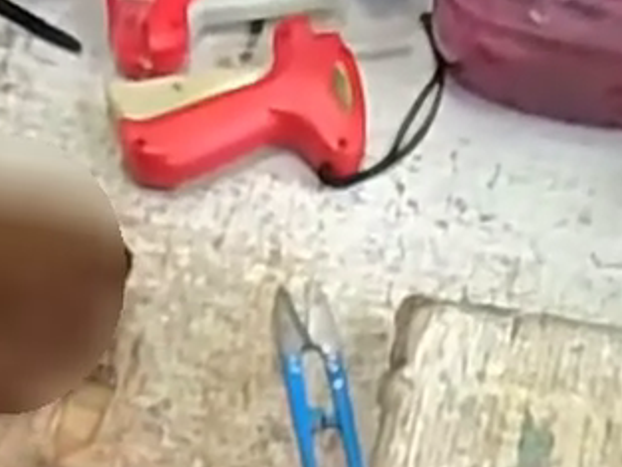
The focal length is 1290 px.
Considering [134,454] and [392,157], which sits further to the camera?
[392,157]

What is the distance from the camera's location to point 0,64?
2.249 ft

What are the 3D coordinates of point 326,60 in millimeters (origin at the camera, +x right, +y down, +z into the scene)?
(9, -88, 664)

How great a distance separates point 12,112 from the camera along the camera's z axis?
0.67 meters

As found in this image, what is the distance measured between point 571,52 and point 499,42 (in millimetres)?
37

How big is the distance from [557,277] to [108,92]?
242 mm

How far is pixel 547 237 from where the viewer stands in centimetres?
61.8

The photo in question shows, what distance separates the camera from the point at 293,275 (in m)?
0.60

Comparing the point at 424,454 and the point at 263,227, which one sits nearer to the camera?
the point at 424,454

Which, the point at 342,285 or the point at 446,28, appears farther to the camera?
the point at 446,28

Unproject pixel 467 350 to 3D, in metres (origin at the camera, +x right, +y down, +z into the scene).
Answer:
(0.063, 0.047, 0.514)

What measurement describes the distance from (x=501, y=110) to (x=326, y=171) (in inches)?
4.29

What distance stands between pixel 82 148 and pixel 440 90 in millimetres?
186

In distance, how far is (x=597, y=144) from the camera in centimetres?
66.6

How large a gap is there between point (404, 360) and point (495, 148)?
183 mm

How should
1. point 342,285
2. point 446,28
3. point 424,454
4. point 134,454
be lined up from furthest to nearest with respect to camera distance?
point 446,28 > point 342,285 > point 134,454 > point 424,454

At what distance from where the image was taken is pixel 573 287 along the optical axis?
0.60m

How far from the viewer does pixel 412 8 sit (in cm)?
72.9

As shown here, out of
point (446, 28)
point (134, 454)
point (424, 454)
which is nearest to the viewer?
point (424, 454)

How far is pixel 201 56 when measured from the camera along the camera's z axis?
69.6 centimetres

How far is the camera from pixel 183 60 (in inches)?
26.91

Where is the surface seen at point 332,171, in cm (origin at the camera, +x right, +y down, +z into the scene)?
(1.1, -3.0, 63.2)

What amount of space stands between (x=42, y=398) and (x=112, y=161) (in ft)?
0.47
